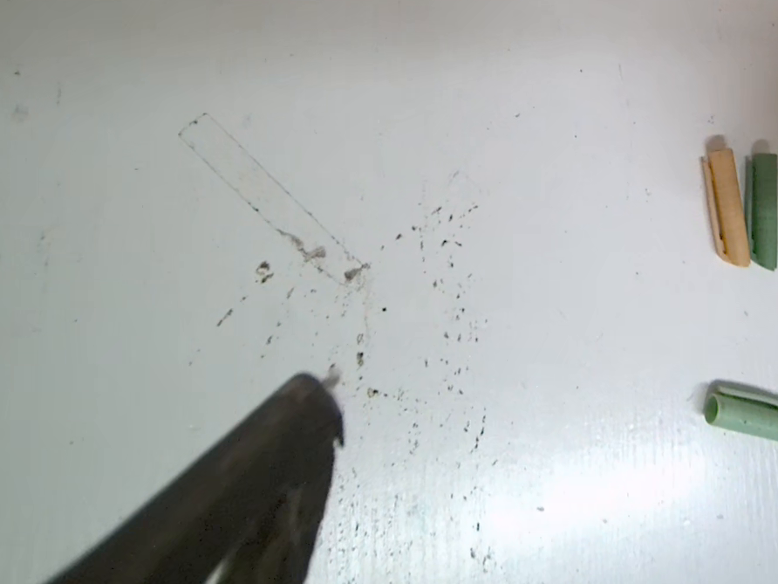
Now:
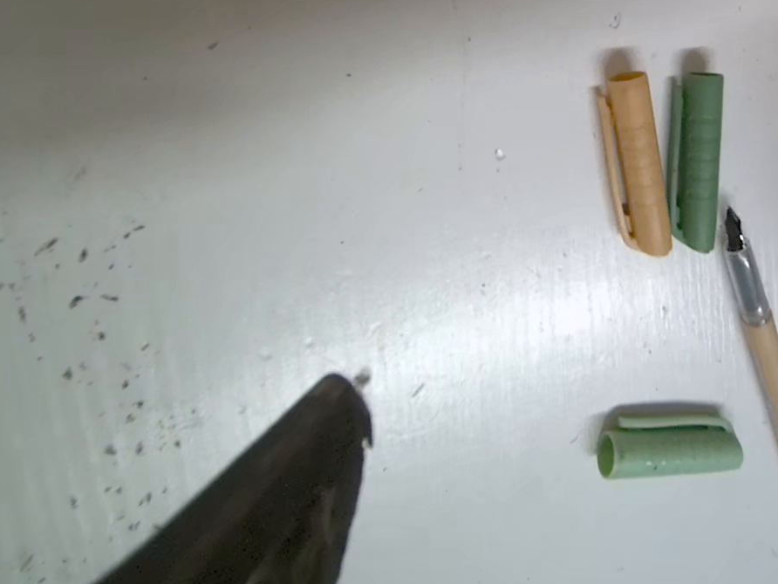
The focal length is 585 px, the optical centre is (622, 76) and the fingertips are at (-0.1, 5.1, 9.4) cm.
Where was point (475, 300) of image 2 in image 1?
[632, 282]
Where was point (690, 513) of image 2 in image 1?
[769, 481]
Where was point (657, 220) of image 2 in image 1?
[740, 241]
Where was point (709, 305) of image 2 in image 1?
[775, 317]
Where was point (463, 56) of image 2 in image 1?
[629, 129]
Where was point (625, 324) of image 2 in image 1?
[721, 320]
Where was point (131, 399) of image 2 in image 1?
[459, 306]
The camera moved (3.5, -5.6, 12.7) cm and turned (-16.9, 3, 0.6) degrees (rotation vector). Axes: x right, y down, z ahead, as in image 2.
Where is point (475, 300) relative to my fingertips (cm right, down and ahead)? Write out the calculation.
Same point in image 1: (632, 282)
Lens distortion: small
Without the rotation = (632, 282) rotated by (16.9, -3, -0.6) degrees = (603, 102)
Shift in y = 102 - 300 = -198 px
Pixels from centre = 102 - 76 = 26 px
Depth = (focal length · move down - pixels from centre · move ahead) / shift = (585 · (-5.6) - 26 · 12.7) / (-198) = (-3276 - 330.2) / (-198) = -3606.2 / (-198) = 18.2 cm
Right of the camera ≈ -4.6 cm
Down from the camera ≈ 6.5 cm
From the fingertips = (right, down, depth) - fingertips = (-4.6, 6.5, 18.2) - (-0.1, 5.1, 9.4) = (-4.5, 1.4, 8.8) cm
Between the fingers? no
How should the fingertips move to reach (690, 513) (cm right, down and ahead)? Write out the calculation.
Same point in image 1: (769, 481)
Lens distortion: small
Without the rotation = (769, 481) rotated by (16.9, -3, -0.6) degrees = (722, 260)
Shift in y = 260 - 513 = -253 px
Pixels from centre = 260 - 76 = 184 px
Depth = (focal length · move down - pixels from centre · move ahead) / shift = (585 · (-5.6) - 184 · 12.7) / (-253) = (-3276 - 2336.8) / (-253) = -5612.8 / (-253) = 22.2 cm
Right of the camera ≈ 2.6 cm
Down from the camera ≈ 15.5 cm
From the fingertips = (right, down, depth) - fingertips = (2.6, 15.5, 22.2) - (-0.1, 5.1, 9.4) = (2.7, 10.4, 12.8) cm
Between the fingers? no
